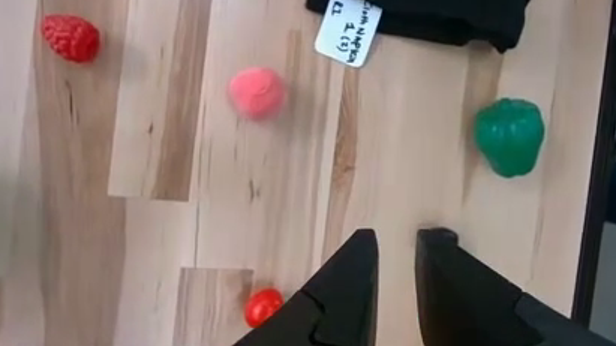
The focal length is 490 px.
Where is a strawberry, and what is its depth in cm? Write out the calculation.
Position in the image: (72, 36)
Endpoints: (70, 15), (70, 60)
Size in pixels = 60 - 15 = 45 px
Physical size ≈ 2.3 cm
Distance from the camera = focal length * physical size / size in pixels = 490 * 2.3 / 45 = 25.0 cm
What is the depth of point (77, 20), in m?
0.25
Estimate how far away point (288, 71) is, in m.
0.31
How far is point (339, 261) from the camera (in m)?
0.09
